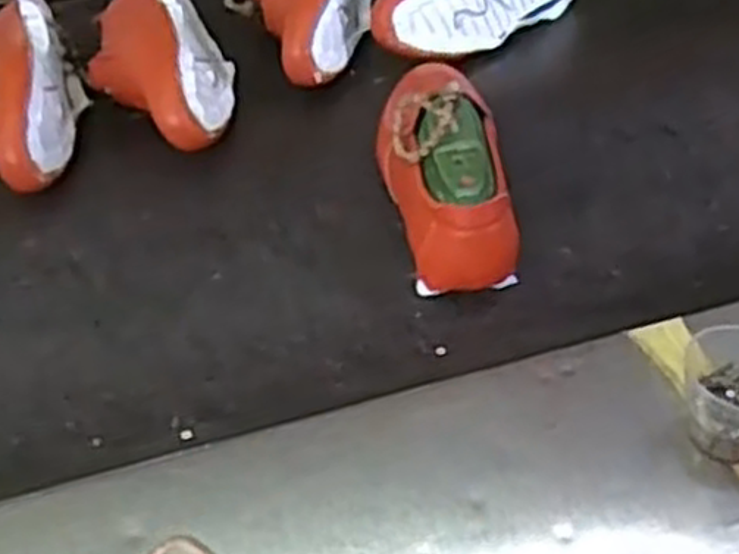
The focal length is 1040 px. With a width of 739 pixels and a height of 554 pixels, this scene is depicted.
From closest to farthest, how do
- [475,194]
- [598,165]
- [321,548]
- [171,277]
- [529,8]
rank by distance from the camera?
[321,548], [475,194], [171,277], [598,165], [529,8]

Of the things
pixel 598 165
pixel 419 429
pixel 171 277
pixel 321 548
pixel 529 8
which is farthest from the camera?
pixel 529 8

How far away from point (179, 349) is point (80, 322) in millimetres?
81

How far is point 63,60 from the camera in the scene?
0.976 m

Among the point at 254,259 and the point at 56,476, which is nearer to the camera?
the point at 56,476

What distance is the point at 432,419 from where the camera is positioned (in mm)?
580

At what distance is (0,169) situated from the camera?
79.7 cm

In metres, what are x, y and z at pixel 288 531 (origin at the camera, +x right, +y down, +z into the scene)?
(-0.040, 0.126, 0.525)

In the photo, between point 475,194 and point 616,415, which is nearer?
point 616,415

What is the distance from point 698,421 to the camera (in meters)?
0.551

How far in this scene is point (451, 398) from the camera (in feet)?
1.946

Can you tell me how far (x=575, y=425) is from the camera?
0.574 metres

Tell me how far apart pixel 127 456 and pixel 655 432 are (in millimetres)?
304

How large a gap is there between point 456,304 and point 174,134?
280 millimetres

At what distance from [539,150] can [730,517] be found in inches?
15.88

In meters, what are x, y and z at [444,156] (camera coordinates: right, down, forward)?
(0.051, -0.083, 0.712)

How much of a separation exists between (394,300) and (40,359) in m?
0.237

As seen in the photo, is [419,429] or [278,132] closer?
[419,429]

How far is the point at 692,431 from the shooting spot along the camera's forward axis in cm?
56.2

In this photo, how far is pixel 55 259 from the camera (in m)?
0.779

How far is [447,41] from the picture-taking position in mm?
962

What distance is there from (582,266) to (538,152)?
0.492 feet

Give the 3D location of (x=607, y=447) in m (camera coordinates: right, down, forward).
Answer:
(0.128, 0.092, 0.561)
